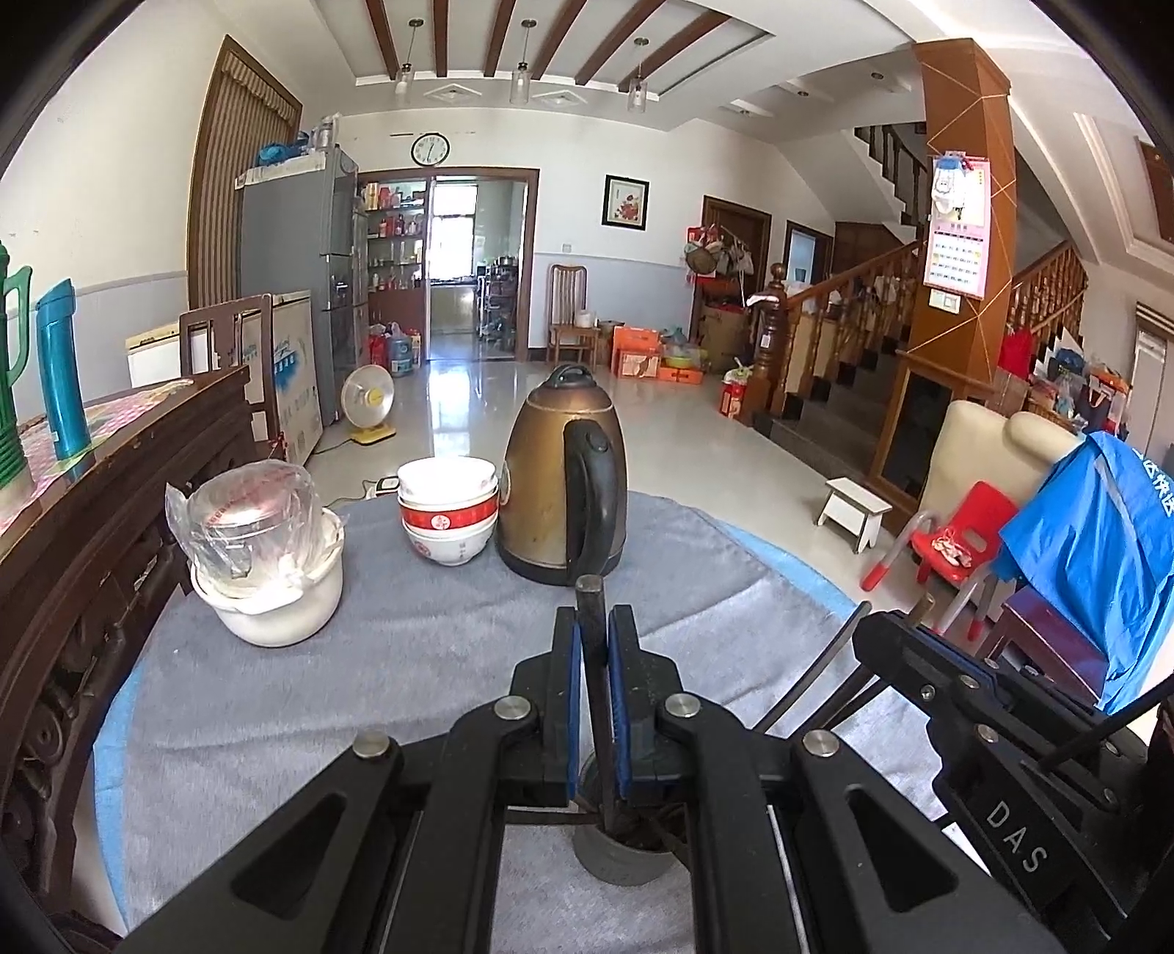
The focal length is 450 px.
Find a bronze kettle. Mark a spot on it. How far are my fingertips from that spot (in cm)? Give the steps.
Where the fingertips would meet: at (585, 621), depth ≈ 13.1 cm
Bronze kettle: at (564, 472), depth ≈ 44.6 cm
Forward = object depth - fingertip depth = 44.6 - 13.1 = 31.5 cm
Right of the fingertips ≈ -2.1 cm
Down from the fingertips ≈ -6.6 cm
Straight-line distance = √(forward² + right² + down²) = √(31.5² + (-2.1)² + (-6.6)²) = 32.3 cm
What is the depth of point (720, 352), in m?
4.369
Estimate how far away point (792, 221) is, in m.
4.235
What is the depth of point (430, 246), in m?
3.717
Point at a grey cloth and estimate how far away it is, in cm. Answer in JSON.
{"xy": [234, 723], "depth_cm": 27.2}
